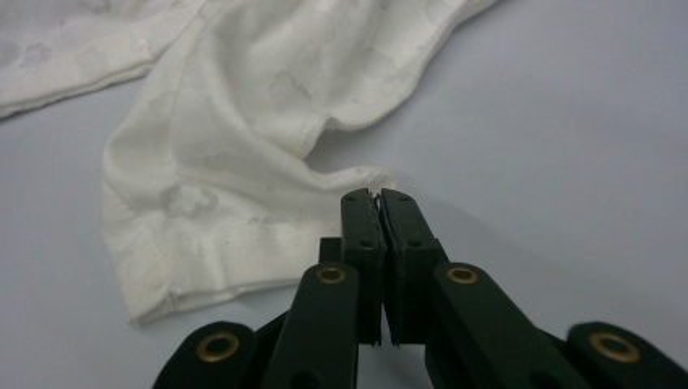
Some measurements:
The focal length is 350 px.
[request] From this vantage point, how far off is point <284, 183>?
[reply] Looks like 9.7 cm.
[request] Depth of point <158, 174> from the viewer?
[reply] Roughly 10.3 cm.
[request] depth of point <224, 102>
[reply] Around 9.4 cm.
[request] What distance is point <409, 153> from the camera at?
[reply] 12.5 cm.
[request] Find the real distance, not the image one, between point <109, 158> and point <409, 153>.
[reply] They're about 9.5 cm apart.
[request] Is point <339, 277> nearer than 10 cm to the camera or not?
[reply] yep
